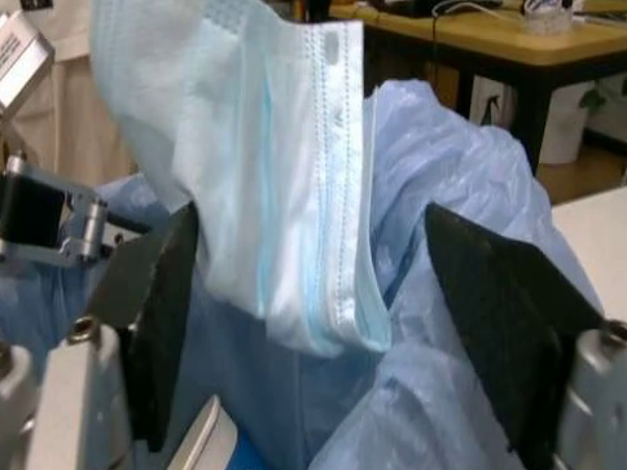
the spot at pixel <196, 228> distance from the spot at pixel <385, 18> (m)	1.409
the spot at pixel <407, 36> distance from the spot at pixel <209, 224> (m)	1.297
the spot at pixel <245, 92> distance from the spot at pixel <587, 163> (m)	2.759
depth to the spot at pixel <587, 163> (m)	2.437
camera depth of the spot at pixel <407, 36> (m)	1.320
the spot at pixel <171, 117> camera distance (m)	0.146
